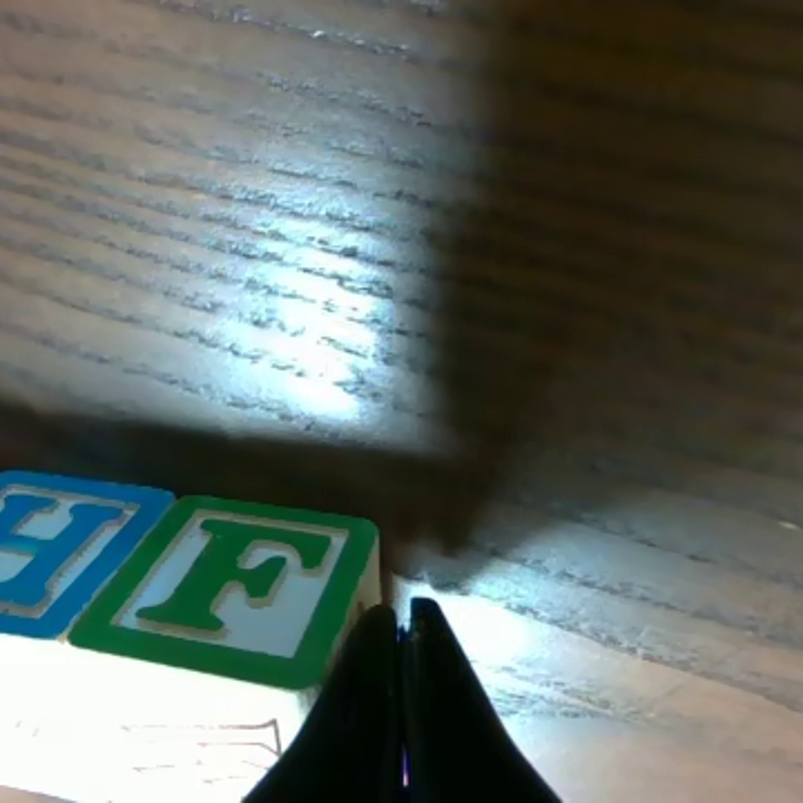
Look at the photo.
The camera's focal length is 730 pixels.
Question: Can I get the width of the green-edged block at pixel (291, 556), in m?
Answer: Width-wise, the green-edged block at pixel (291, 556) comes in at 0.030 m.

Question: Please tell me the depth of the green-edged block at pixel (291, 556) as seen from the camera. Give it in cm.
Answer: Along the camera's viewing axis, the green-edged block at pixel (291, 556) is 9.4 cm out.

